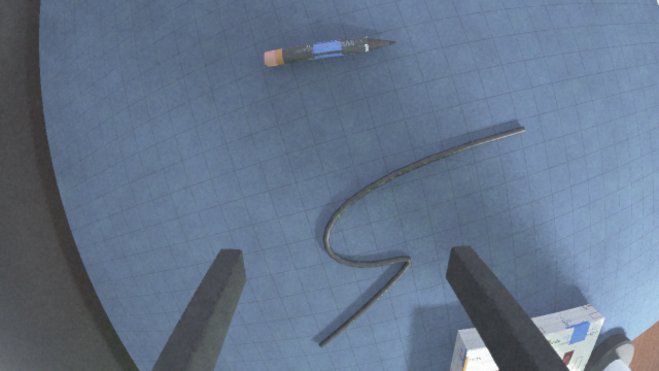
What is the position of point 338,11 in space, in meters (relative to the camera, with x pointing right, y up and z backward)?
(0.006, 0.123, -0.191)

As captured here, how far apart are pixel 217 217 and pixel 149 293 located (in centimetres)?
12.1

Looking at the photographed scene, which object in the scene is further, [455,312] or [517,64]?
[455,312]

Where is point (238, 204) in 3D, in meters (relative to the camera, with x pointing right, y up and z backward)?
(-0.069, -0.014, -0.221)

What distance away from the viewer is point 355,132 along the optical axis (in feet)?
0.670

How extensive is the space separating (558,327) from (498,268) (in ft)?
0.288

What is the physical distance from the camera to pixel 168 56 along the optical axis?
8.17 inches

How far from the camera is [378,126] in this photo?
0.663 ft

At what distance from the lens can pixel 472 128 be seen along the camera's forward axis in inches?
7.69

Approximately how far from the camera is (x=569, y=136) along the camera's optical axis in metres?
0.187

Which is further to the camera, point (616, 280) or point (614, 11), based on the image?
point (616, 280)

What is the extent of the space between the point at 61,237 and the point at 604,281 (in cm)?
72.6

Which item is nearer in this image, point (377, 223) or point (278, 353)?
point (377, 223)

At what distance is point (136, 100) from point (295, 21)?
0.491 feet

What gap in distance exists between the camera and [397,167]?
0.673ft

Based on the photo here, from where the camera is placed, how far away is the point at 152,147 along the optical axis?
22.1cm

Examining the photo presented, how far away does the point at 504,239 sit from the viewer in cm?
20.6
